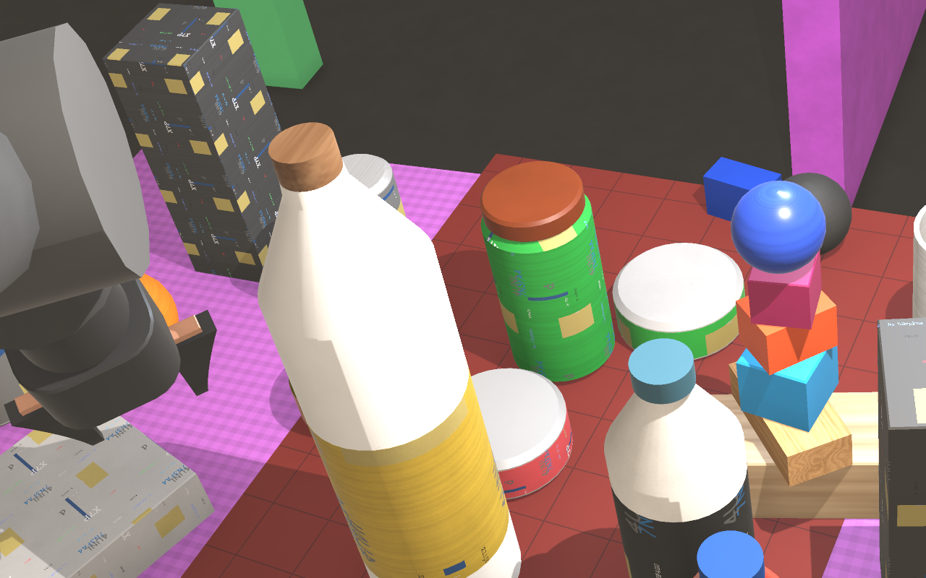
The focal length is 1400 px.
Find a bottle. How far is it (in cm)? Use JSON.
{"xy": [380, 372], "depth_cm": 65.1}
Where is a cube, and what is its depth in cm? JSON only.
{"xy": [786, 296], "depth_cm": 69.4}
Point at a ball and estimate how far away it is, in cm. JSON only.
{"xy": [778, 227], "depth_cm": 66.4}
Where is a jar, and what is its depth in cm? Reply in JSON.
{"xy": [548, 269], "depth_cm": 83.9}
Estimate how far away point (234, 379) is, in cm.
97.7
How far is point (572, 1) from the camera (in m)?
2.83
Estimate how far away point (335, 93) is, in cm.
275.4
